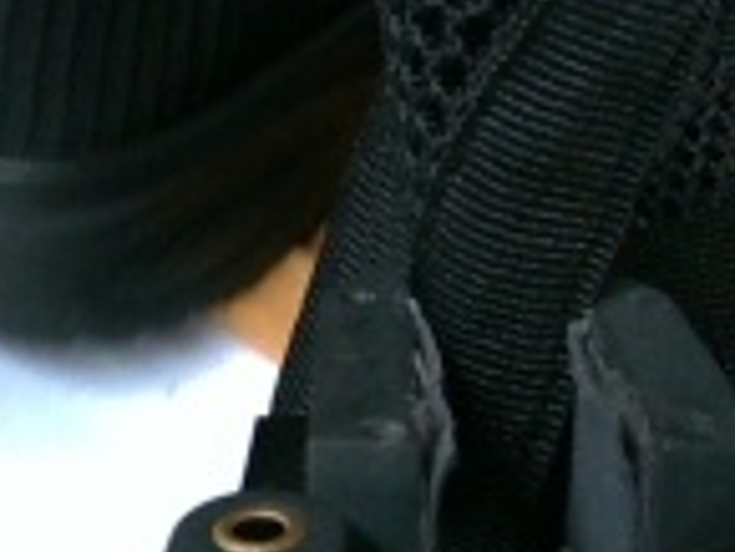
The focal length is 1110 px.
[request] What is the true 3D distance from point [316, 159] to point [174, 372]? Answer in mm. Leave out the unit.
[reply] 50
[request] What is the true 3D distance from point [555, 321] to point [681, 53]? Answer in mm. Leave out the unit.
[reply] 28
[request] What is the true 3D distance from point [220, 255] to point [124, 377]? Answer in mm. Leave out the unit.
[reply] 32
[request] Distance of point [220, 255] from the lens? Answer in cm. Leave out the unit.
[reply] 20.5
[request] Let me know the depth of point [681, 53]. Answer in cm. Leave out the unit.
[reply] 10.3
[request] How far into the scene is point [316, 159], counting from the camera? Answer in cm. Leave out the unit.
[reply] 21.9
